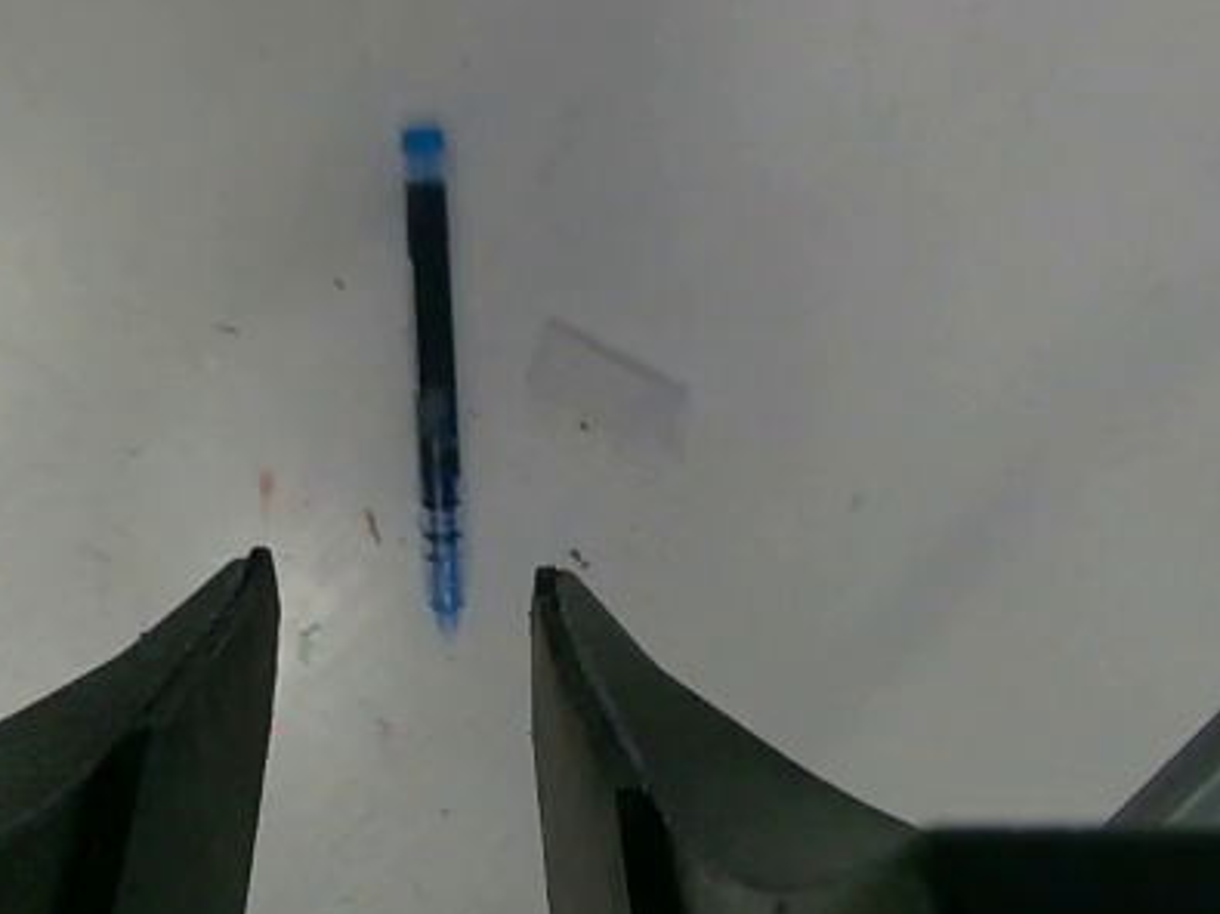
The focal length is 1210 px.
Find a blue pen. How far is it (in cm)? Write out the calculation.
Position in the image: (440, 467)
Endpoints: (423, 121), (448, 633)
Size in pixels = sqrt((448 - 423)^2 + (633 - 121)^2) = 513 px
Physical size: about 12.2 cm
Depth = focal length * physical size / size in pixels = 1210 * 12.2 / 513 = 28.8 cm
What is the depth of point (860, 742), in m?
0.332
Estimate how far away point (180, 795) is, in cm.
9.2
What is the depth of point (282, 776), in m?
0.296
